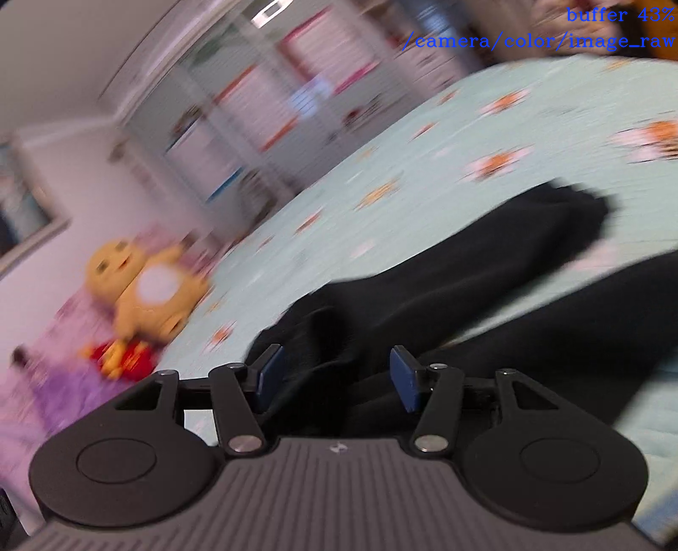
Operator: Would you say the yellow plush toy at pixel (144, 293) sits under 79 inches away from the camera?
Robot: Yes
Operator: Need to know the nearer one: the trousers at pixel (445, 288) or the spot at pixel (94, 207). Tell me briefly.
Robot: The trousers at pixel (445, 288) sits closer.
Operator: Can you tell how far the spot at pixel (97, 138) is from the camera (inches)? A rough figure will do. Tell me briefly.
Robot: 68 inches from the camera.
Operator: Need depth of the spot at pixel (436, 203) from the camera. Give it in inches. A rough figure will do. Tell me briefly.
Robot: Somewhere near 21 inches.
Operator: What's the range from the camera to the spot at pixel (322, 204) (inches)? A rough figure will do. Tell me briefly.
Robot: Looks like 43 inches.
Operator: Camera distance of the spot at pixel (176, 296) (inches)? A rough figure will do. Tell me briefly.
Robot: It's about 49 inches away.
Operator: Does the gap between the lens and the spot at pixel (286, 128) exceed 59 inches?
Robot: Yes
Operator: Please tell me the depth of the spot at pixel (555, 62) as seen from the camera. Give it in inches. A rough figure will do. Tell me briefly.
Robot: About 25 inches from the camera.
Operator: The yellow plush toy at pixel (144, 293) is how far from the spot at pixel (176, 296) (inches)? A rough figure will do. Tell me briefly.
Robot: About 6 inches apart.
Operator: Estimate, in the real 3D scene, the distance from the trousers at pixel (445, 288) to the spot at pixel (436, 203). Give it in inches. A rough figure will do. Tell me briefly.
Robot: Looks like 10 inches.
